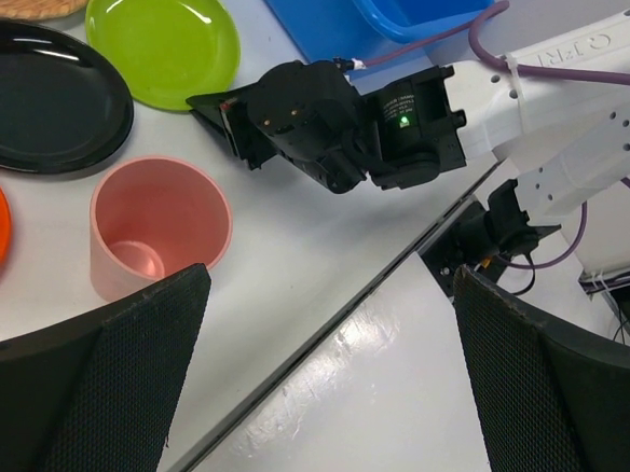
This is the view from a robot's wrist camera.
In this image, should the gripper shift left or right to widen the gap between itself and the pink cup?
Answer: right
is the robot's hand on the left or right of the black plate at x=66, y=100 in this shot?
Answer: right
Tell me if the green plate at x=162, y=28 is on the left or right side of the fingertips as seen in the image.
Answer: left
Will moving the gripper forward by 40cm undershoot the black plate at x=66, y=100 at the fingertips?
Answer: No.
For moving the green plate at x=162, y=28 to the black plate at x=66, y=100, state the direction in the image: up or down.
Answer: down
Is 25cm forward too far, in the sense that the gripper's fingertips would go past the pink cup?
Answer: Yes.
